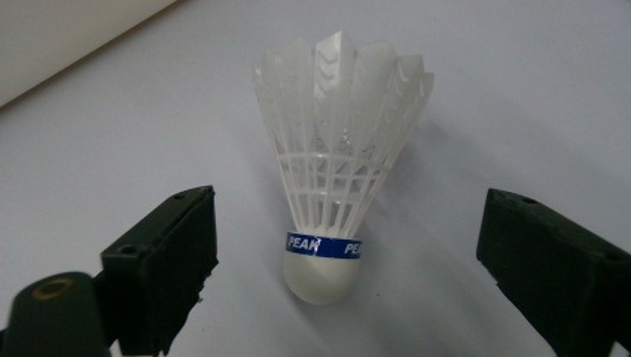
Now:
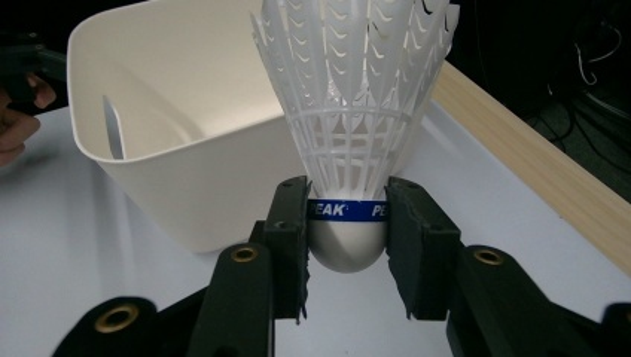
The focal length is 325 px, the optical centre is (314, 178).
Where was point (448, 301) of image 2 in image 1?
on the gripper
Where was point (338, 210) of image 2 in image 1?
moved
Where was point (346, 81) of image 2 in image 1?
moved
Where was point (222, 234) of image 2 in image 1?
out of view
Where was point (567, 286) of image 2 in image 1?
[565, 59]
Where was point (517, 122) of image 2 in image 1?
out of view
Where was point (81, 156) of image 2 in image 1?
out of view
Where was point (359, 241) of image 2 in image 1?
moved
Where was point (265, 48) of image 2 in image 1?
moved
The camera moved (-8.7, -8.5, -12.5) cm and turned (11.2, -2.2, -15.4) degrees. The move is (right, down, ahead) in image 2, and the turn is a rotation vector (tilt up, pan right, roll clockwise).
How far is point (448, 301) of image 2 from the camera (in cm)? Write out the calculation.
Same point in image 1: it moves with the camera, so can't triangulate
Depth by eye ~ 7.5 cm
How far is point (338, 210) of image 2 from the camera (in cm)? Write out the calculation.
Same point in image 1: it moved, so can't triangulate
Depth by eye ~ 9.2 cm
